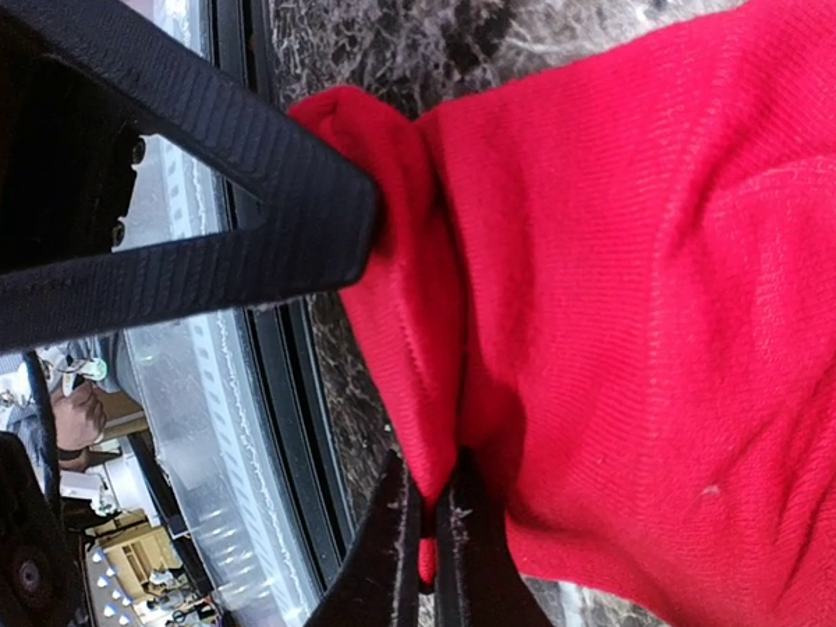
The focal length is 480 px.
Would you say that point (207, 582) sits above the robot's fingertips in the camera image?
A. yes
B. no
B
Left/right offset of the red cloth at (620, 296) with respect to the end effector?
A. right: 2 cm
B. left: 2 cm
A
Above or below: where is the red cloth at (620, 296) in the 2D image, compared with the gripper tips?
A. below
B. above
B
